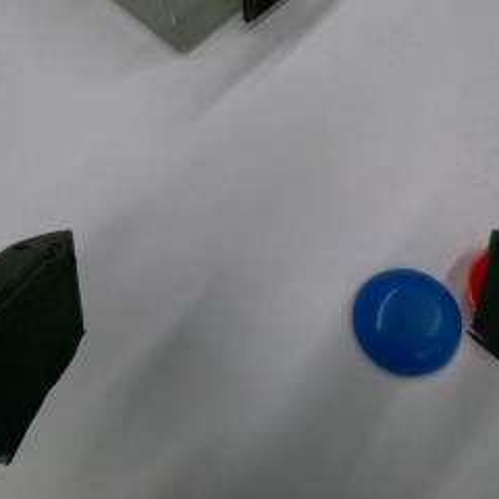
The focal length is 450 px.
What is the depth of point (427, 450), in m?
0.113
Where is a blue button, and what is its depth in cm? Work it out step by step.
Pixel: (408, 321)
Edges: (352, 322), (460, 322)
Size in pixels = 460 - 352 = 108 px
Actual size: about 2.8 cm
Distance from the camera = focal length * actual size / size in pixels = 450 * 2.8 / 108 = 11.7 cm
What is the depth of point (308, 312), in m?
0.125
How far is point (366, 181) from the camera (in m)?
0.138
